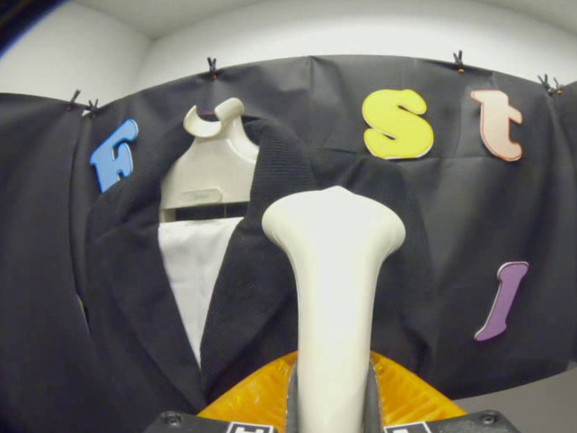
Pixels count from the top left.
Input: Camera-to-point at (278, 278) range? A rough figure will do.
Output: 21cm
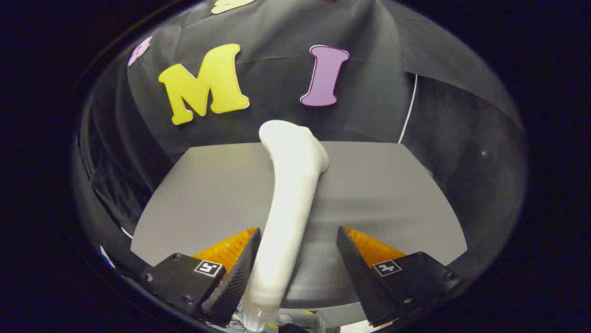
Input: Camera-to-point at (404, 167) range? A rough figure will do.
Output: 21cm
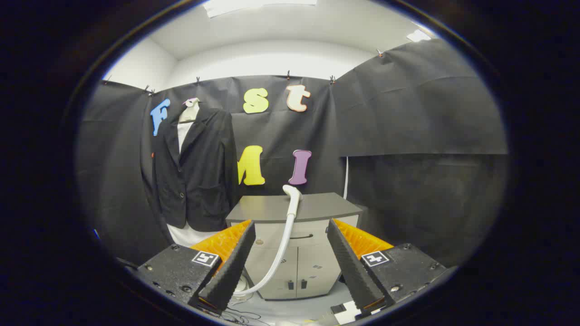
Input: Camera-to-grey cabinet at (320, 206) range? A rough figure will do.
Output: 60cm
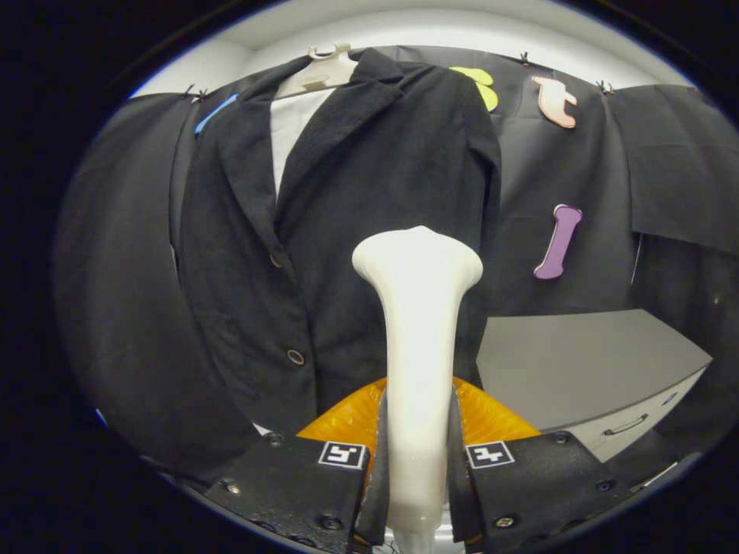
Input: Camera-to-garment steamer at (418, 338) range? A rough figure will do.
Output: 12cm
